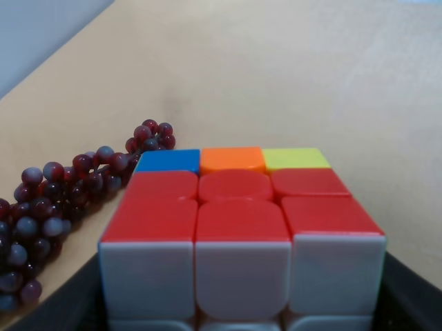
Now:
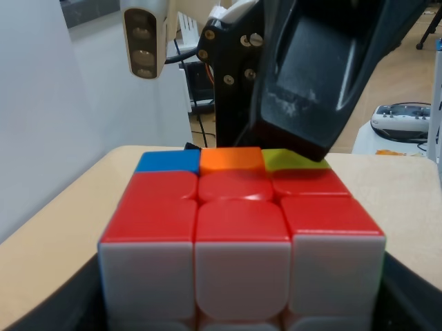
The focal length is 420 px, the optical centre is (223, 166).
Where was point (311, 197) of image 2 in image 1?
moved
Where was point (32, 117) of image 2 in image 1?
out of view
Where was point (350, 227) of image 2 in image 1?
moved
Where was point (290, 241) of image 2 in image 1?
moved
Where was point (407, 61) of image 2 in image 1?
out of view
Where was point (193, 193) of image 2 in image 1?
moved
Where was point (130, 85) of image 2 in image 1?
out of view
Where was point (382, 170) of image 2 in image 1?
[429, 20]
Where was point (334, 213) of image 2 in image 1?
moved
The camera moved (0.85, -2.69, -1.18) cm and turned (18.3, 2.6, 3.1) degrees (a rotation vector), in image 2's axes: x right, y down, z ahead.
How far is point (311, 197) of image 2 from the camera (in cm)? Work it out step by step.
Match in image 1: it moved, so can't triangulate
Estimated depth ≈ 9.5 cm
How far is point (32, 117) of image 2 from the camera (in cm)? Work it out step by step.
Match in image 1: out of view, so can't triangulate
Estimated depth ≈ 67.9 cm
